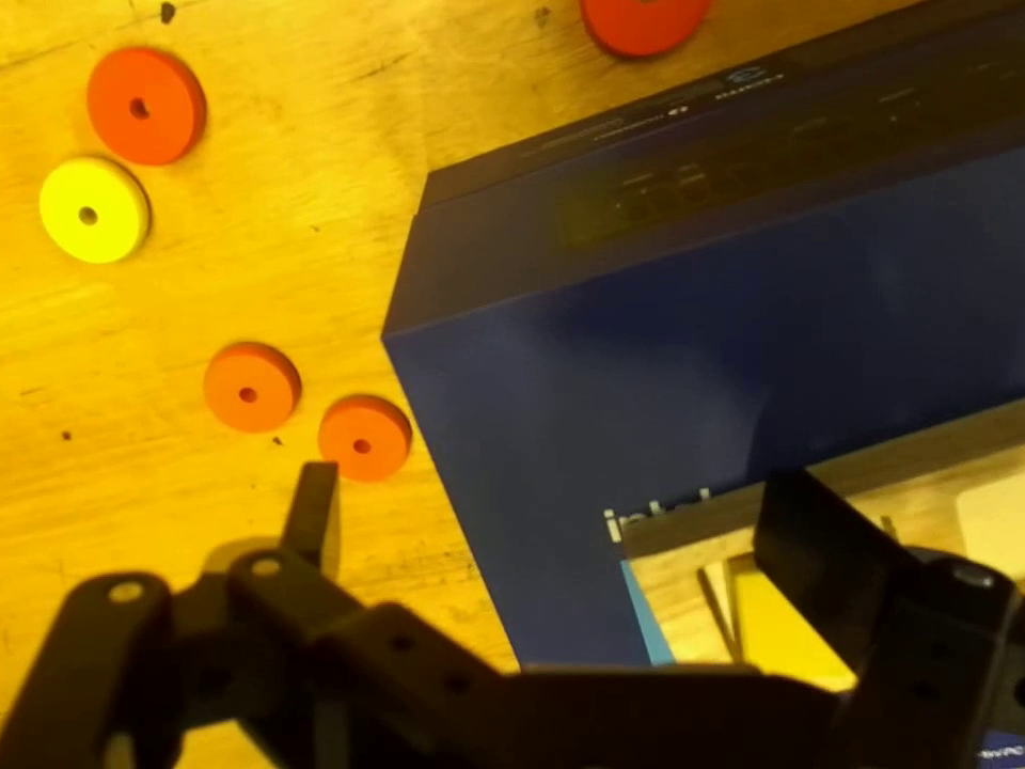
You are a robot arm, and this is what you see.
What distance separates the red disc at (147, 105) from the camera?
I'd estimate 25.6 cm.
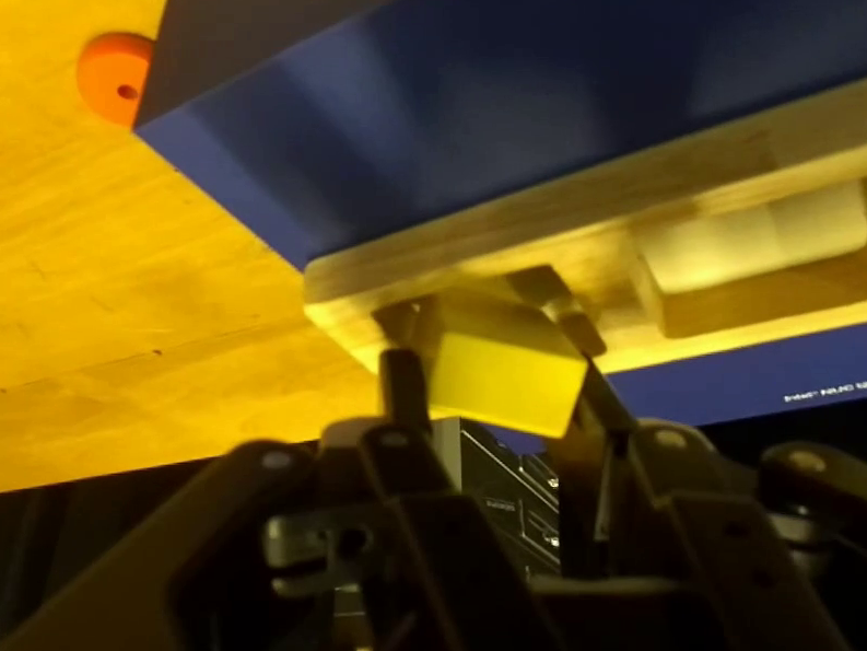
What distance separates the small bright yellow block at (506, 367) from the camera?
I'd estimate 15.4 cm.
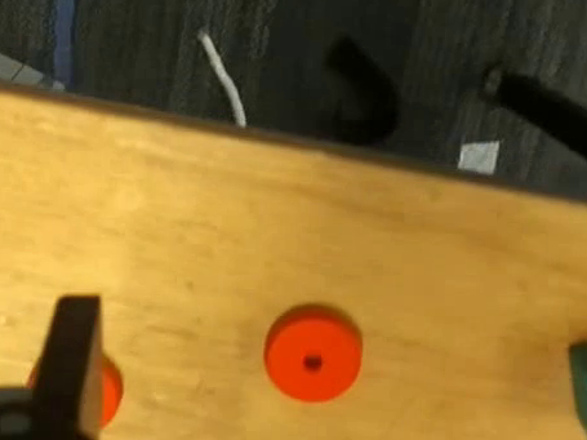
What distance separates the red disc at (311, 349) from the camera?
I'd estimate 36.1 cm.
